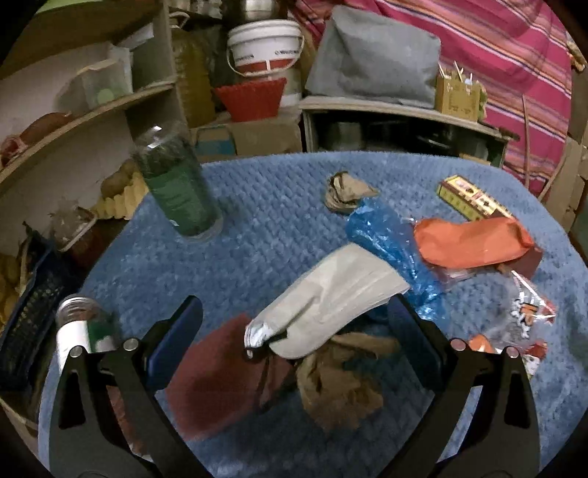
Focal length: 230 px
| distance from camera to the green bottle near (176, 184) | 0.179 m |
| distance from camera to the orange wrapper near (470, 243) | 0.173 m |
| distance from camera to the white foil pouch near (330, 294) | 0.123 m |
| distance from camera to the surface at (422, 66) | 0.493 m |
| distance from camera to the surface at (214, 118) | 0.748 m |
